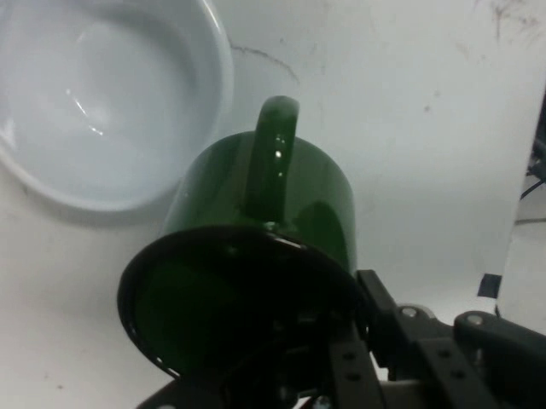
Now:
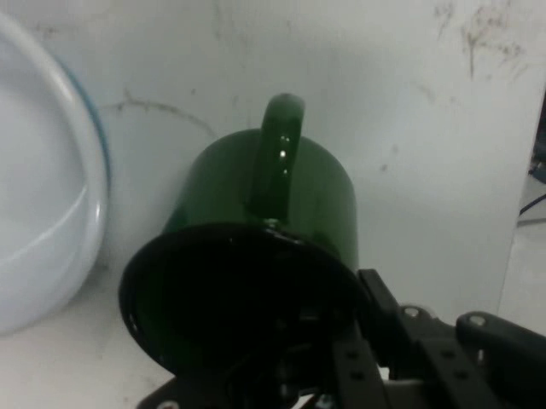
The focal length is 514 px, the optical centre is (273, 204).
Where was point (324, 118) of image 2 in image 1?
[382, 66]
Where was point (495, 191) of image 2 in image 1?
[511, 132]
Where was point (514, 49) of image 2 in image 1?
[531, 21]
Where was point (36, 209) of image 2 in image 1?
[148, 129]
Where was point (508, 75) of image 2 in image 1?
[526, 40]
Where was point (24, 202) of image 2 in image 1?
[139, 123]
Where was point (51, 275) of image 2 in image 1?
[158, 180]
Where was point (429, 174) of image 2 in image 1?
[461, 116]
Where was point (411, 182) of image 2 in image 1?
[446, 122]
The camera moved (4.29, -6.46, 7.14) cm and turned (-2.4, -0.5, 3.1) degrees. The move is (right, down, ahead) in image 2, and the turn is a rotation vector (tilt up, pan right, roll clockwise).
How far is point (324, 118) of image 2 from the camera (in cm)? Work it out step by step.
In image 1: (382, 66)
Lens distortion: small
With the camera's turn undone = (382, 66) rotated by (2.4, 0.5, -3.1) degrees = (380, 36)
Disparity in y = 36 − 118 = -82 px
Pixels from centre = 36 − 204 = -168 px
Depth = (focal length × move down − pixels from centre × move ahead) ÷ disparity = (514 × (-6.46) − (-168) × 7.14) ÷ (-82) = (-3320.44 − (-1199.52)) ÷ (-82) = -2120.92 ÷ (-82) = 25.9 cm
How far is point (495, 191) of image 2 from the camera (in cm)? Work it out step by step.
In image 1: (511, 132)
Lens distortion: small
With the camera's turn undone = (511, 132) rotated by (2.4, 0.5, -3.1) degrees = (513, 96)
Disparity in y = 96 − 191 = -95 px
Pixels from centre = 96 − 204 = -108 px
Depth = (focal length × move down − pixels from centre × move ahead) ÷ disparity = (514 × (-6.46) − (-108) × 7.14) ÷ (-95) = (-3320.44 − (-771.12)) ÷ (-95) = -2549.32 ÷ (-95) = 26.8 cm
